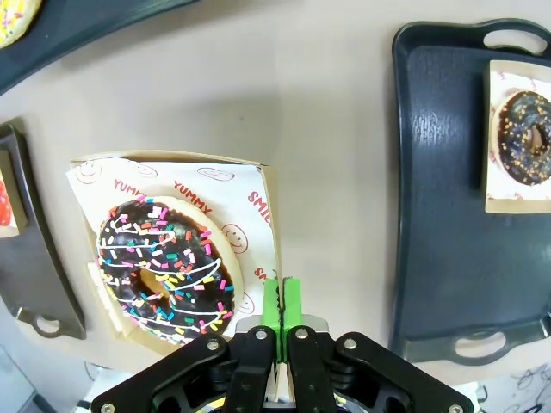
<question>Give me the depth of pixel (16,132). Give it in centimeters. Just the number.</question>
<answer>32.8</answer>
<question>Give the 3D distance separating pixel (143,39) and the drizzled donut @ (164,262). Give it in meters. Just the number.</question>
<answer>0.265</answer>
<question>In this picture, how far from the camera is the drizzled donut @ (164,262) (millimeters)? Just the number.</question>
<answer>139</answer>
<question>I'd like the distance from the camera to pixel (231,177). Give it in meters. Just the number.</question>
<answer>0.128</answer>
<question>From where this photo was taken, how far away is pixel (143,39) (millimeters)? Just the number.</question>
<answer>275</answer>
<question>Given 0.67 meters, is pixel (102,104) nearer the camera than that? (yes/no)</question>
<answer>Yes.</answer>
